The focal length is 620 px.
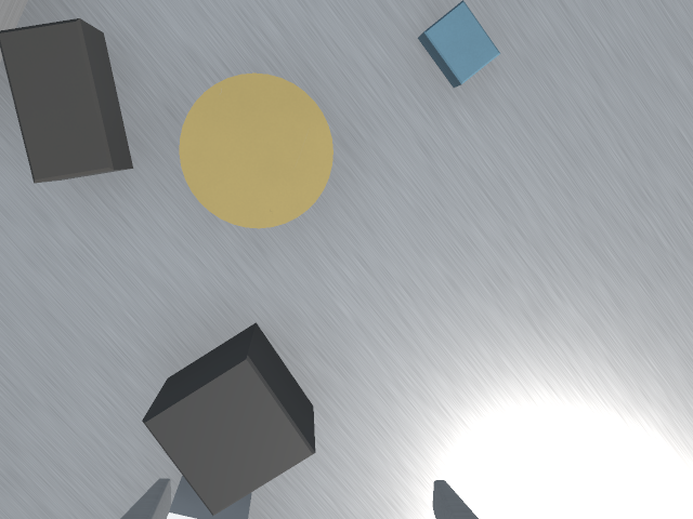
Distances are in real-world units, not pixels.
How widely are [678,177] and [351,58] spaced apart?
17.1cm

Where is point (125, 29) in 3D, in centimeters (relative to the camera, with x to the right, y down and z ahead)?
(-10.0, -10.4, 28.1)

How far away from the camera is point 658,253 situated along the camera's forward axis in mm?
316

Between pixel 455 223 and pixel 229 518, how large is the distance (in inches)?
6.95

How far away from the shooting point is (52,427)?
0.309m

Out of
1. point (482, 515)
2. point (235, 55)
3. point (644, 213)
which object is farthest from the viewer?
point (482, 515)

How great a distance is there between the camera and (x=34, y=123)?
253 millimetres

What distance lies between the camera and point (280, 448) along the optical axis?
0.264 meters

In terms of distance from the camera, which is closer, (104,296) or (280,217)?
(280,217)

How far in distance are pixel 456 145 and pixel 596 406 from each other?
0.155m

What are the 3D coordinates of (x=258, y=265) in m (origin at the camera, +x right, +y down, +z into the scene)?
(-0.043, 0.003, 0.303)

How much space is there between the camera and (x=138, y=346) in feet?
1.002

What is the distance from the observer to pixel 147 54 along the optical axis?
0.930ft

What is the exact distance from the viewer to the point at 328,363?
31.4cm

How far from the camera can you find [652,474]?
337 mm

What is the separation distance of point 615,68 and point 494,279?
0.379 ft
